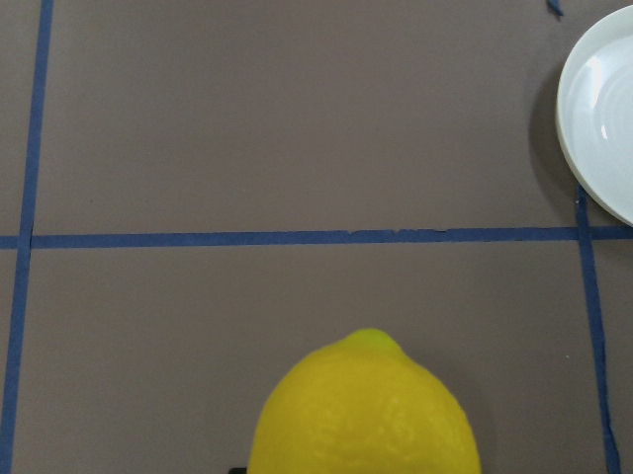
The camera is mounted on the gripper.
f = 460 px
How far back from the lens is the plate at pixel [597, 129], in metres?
0.339 m.
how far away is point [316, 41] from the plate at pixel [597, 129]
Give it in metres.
0.223 m.
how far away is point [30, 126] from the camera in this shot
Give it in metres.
0.355 m.
